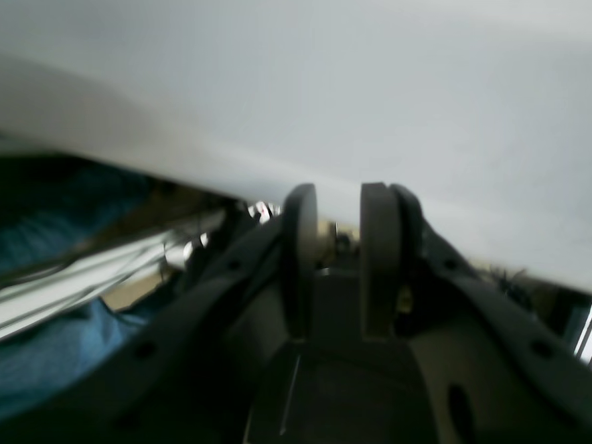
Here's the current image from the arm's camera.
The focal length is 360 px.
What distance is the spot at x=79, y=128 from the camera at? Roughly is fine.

222 millimeters.

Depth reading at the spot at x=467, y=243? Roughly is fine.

144 millimeters.

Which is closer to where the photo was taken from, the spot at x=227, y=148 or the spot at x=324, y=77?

The spot at x=324, y=77.

